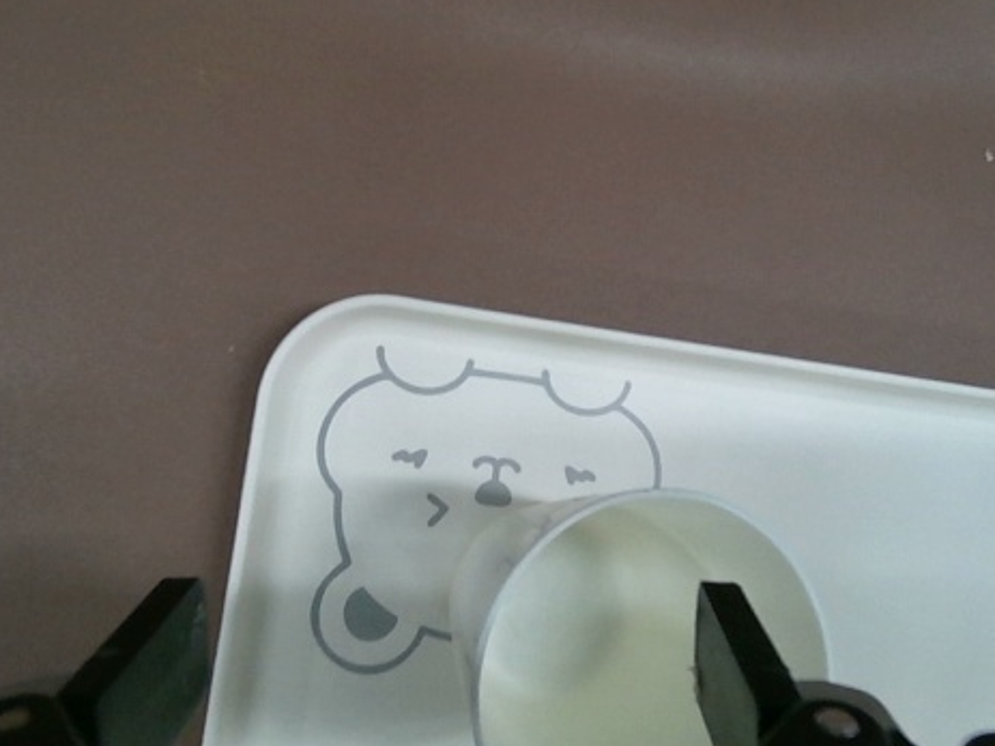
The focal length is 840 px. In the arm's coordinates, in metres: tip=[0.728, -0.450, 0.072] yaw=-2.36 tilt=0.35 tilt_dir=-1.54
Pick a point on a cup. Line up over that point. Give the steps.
Cup: pixel (574, 592)
Spot straight below the gripper: (405, 577)
Error right in the image ≈ 0.050 m
Error up in the image ≈ -0.007 m
Image right, in the arm's axes = (cos(yaw), sin(yaw)) = (cos(-2.36), sin(-2.36)) = (-0.710, -0.704)
Image up, in the arm's axes = (-sin(yaw), cos(yaw)) = (0.704, -0.710)
Move = error right × image right + error up × image up = 0.050 × (-0.710, -0.704) + (-0.007) × (0.704, -0.710) = (-0.040, -0.030) m
New position = tip + move = (0.728, -0.450) + (-0.040, -0.030) = (0.688, -0.480) m
Distance to move = √((-0.040)² + (-0.030)²) = 0.050 m
Already lined up (within 0.02 m)? 0.050 ≥ 0.02, so no
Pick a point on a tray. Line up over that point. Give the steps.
Tray: pixel (976, 534)
Spot straight below the gripper: (405, 577)
Error right in the image ≈ 0.193 m
Error up in the image ≈ 0.004 m
Image right, in the arm's axes = (cos(yaw), sin(yaw)) = (cos(-2.36), sin(-2.36)) = (-0.710, -0.704)
Image up, in the arm's axes = (-sin(yaw), cos(yaw)) = (0.704, -0.710)
Move = error right × image right + error up × image up = 0.193 × (-0.710, -0.704) + 0.004 × (0.704, -0.710) = (-0.134, -0.139) m
New position = tip + move = (0.728, -0.450) + (-0.134, -0.139) = (0.594, -0.589) m
Distance to move = √((-0.134)² + (-0.139)²) = 0.193 m
Already lined up (within 0.02 m)? 0.193 ≥ 0.02, so no
